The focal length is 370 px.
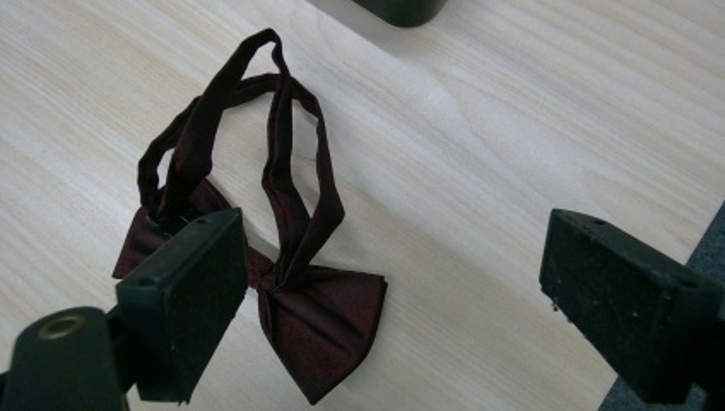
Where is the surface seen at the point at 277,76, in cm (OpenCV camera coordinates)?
(-4.2, -6.4, 18.6)

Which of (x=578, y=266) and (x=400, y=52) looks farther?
(x=400, y=52)

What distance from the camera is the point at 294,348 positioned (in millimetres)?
164

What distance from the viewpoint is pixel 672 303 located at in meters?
0.061

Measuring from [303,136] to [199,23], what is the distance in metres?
0.085

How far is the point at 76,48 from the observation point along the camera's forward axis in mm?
198

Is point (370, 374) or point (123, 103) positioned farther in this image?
point (123, 103)

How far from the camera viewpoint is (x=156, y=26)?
196 millimetres

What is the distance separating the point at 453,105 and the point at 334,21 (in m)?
0.075

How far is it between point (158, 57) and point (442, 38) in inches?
5.79

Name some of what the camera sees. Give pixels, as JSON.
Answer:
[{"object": "bow tie", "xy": [320, 322]}]

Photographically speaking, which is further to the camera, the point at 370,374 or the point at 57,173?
the point at 57,173

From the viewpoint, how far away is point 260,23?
0.192 metres

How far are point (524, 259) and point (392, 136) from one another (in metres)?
0.084

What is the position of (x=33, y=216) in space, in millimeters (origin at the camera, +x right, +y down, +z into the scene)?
(-168, 6, 188)

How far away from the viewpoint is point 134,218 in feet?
0.570

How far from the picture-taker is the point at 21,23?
20.2cm

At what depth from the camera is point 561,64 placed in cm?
17.9
